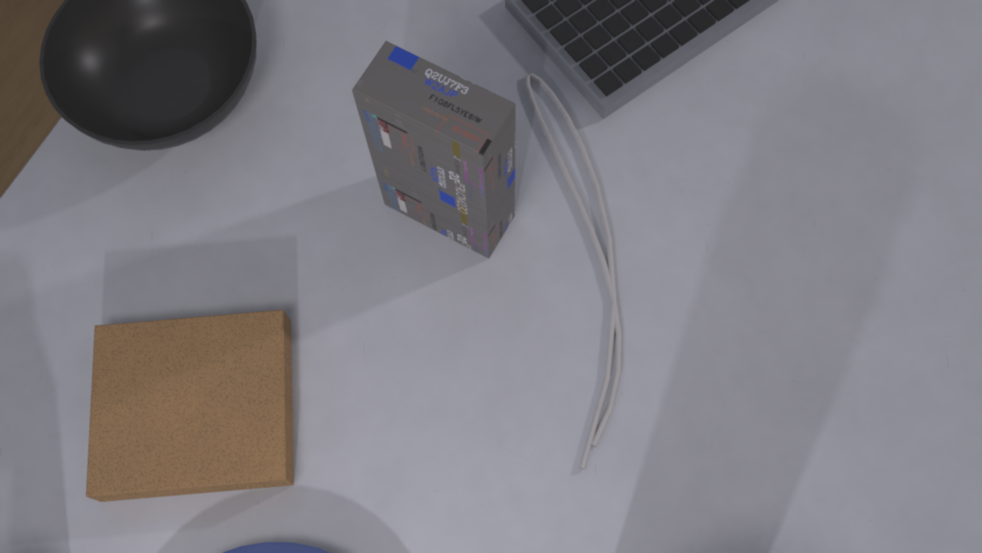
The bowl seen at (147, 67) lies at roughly 83.1 centimetres from the camera.
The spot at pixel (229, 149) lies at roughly 80.8 centimetres from the camera.
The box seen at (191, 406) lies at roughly 71.0 centimetres from the camera.
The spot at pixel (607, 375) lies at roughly 73.6 centimetres from the camera.
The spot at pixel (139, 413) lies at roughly 70.9 centimetres from the camera.
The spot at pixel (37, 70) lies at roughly 169.8 centimetres from the camera.
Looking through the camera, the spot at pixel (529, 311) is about 75.8 centimetres away.
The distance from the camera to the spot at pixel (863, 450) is 71.9 centimetres.
